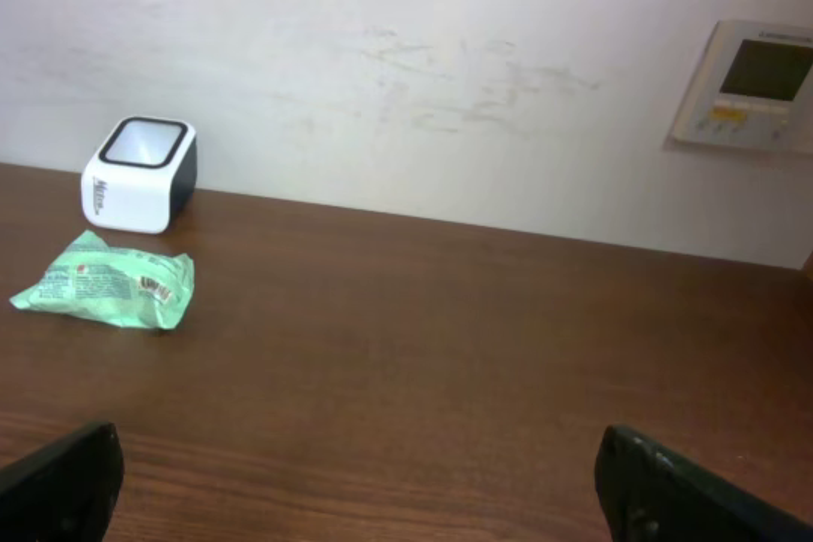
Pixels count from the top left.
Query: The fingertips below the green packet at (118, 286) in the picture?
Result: yes
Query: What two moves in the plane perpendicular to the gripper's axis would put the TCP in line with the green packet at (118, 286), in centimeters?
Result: left: 17.5 cm / down: 8.7 cm
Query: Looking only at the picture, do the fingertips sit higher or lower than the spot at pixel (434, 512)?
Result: higher
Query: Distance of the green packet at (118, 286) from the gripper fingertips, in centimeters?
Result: 31.1 cm
